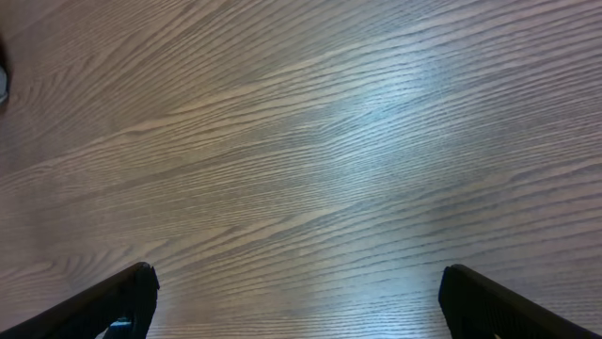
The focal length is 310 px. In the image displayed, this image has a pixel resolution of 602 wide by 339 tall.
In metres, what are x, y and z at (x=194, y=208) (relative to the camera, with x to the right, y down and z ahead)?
(-0.136, 0.053, 0.398)

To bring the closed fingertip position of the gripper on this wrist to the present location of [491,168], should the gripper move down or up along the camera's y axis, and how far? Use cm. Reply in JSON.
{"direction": "up", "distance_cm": 3.5}

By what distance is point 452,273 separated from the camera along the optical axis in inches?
3.49

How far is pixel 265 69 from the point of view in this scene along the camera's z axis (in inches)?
13.78

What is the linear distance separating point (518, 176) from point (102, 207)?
1.737 feet

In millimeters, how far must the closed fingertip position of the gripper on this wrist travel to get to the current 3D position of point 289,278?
281

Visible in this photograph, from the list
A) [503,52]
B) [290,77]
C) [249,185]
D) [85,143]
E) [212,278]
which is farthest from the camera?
[85,143]

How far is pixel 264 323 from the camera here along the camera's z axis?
14.77 inches

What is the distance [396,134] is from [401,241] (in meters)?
0.110

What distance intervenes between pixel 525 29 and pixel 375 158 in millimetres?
171

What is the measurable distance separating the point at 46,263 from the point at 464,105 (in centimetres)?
65.9

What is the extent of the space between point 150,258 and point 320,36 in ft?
1.219

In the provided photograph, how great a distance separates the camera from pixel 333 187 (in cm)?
33.3

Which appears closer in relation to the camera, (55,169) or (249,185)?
(249,185)

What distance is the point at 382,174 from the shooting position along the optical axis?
315 mm

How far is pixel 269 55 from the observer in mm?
347

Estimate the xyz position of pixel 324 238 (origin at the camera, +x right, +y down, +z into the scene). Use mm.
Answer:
(29, 79, 341)

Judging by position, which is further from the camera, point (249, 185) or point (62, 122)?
point (62, 122)

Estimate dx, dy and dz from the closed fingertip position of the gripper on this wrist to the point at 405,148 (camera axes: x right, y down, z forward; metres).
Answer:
(0.108, -0.055, 0.210)

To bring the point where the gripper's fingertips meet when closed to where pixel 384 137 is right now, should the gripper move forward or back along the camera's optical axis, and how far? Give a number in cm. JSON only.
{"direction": "forward", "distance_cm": 21.7}

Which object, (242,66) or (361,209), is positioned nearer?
(361,209)

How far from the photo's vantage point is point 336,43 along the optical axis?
0.321m

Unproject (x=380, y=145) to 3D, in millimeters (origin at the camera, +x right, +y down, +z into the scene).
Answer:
(84, -23, 313)

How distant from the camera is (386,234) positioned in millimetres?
318

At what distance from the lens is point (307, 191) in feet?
1.129

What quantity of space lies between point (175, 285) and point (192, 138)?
204mm

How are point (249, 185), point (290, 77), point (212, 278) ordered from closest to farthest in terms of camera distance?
point (290, 77) < point (249, 185) < point (212, 278)
